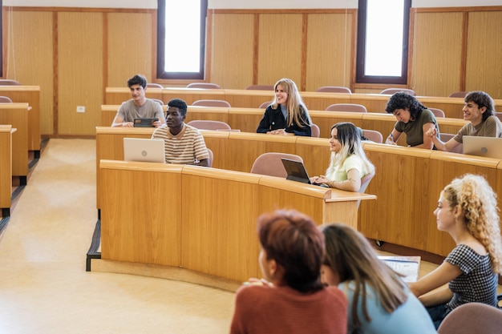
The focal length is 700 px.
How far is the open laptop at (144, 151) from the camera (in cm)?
509.8
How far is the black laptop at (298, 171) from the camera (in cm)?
435.5
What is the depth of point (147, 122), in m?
6.67
